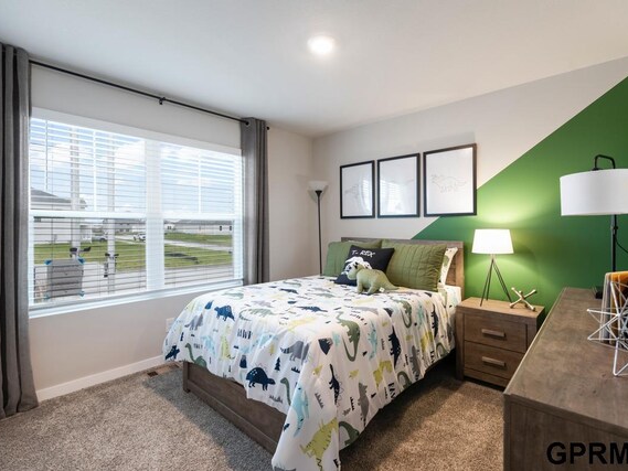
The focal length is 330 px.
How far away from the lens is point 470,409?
2217 mm

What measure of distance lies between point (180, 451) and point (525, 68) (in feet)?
11.5

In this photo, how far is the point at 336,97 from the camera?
3.08 meters

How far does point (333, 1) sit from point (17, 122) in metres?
2.27

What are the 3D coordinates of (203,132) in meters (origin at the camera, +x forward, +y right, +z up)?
(3.42, -1.13, 1.06)

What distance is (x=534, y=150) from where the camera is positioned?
8.83 feet

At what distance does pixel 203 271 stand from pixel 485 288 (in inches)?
109

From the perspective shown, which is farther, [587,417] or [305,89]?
[305,89]

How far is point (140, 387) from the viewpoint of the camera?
2638 millimetres

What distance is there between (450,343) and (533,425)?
200 cm

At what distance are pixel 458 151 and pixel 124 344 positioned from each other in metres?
3.49

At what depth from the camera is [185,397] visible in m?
2.47

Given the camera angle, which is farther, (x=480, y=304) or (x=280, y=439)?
(x=480, y=304)

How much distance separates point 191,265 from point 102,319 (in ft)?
2.93

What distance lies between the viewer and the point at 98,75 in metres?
2.72

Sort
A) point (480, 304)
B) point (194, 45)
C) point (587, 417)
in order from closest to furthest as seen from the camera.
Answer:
point (587, 417)
point (194, 45)
point (480, 304)

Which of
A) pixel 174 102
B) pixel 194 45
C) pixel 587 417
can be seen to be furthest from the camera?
pixel 174 102

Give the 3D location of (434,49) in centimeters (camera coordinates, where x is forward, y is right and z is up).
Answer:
(222, 82, 127)

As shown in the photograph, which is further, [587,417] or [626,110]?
[626,110]

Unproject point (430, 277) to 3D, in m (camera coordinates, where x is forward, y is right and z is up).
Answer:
(2.76, 1.00, -0.36)

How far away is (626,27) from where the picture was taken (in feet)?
6.39

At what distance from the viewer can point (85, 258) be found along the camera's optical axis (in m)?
2.73

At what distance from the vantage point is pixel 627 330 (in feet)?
3.30
